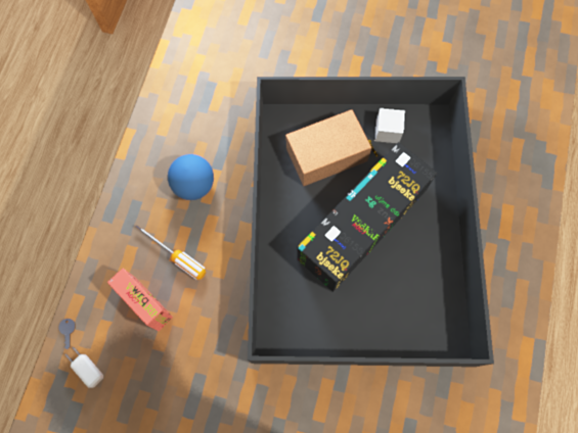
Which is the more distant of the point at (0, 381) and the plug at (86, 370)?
point at (0, 381)
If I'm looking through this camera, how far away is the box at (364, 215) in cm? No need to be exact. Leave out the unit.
75
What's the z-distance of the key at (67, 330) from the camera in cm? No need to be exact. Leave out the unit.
77
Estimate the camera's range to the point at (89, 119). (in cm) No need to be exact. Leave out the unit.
158
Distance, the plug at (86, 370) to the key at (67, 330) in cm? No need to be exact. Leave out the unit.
7
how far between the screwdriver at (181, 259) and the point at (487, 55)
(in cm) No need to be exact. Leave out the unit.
58
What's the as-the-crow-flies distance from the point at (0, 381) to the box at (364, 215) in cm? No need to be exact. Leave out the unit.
109
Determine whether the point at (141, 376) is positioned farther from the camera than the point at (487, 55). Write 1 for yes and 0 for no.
0
